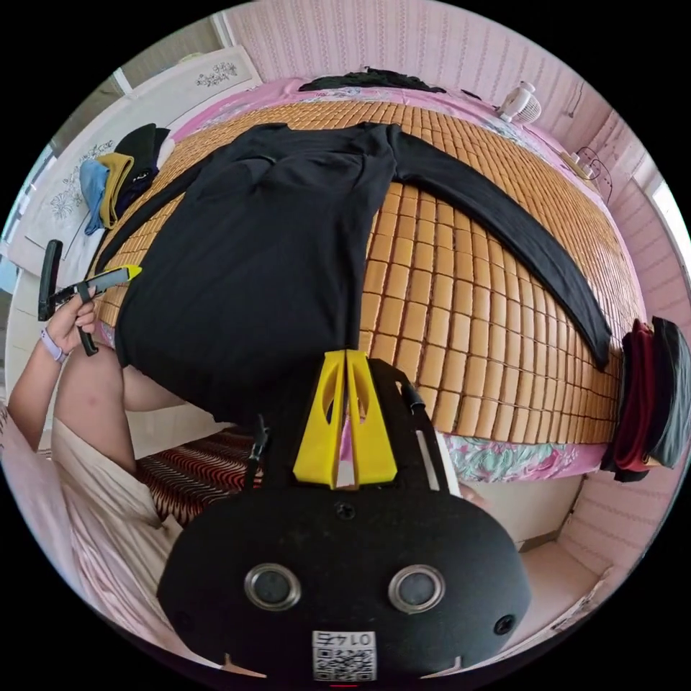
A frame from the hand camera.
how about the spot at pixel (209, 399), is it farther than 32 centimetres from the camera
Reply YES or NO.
NO
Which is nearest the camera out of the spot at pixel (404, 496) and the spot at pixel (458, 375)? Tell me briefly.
The spot at pixel (404, 496), by the look of it.
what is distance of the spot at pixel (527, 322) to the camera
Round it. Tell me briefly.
Somewhere near 19 centimetres.
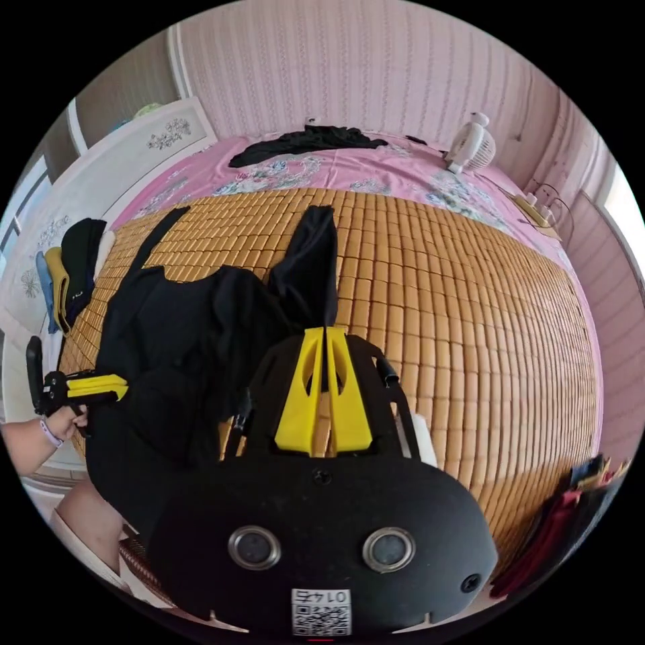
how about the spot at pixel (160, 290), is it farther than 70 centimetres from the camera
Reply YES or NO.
NO
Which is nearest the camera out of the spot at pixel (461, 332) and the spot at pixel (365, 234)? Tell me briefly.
The spot at pixel (461, 332), by the look of it.
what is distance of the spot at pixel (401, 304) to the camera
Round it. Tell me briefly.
Somewhere near 26 centimetres.
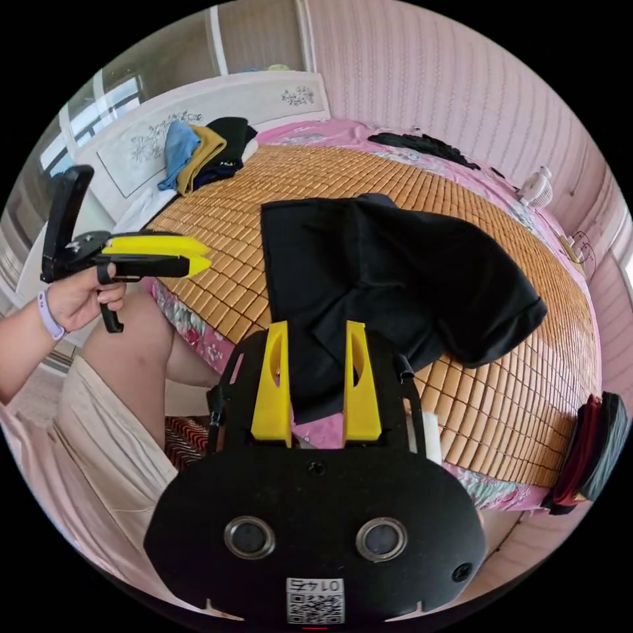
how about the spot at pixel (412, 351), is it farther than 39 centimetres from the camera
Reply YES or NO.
NO
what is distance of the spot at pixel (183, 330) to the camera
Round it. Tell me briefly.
Somewhere near 30 centimetres.
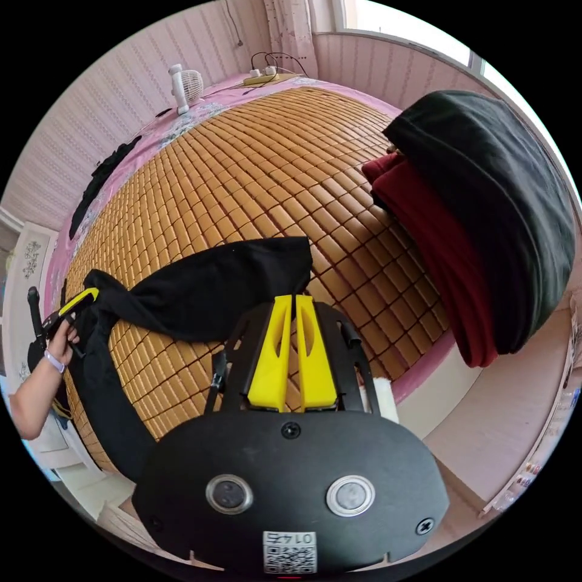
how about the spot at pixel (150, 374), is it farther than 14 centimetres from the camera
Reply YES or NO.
YES
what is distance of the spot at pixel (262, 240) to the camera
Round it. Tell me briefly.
Somewhere near 22 centimetres.
